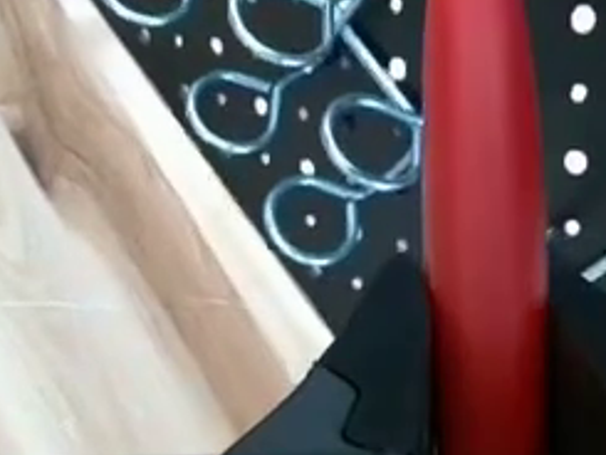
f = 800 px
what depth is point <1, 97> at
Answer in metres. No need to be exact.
Its depth is about 0.29m.
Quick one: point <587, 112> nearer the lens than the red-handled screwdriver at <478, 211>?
nope
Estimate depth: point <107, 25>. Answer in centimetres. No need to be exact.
33cm.
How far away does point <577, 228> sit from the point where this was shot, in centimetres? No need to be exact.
Point <577, 228> sits about 20cm away.
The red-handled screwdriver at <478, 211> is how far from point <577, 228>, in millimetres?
That's roughly 124mm.
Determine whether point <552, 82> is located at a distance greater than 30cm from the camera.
nope
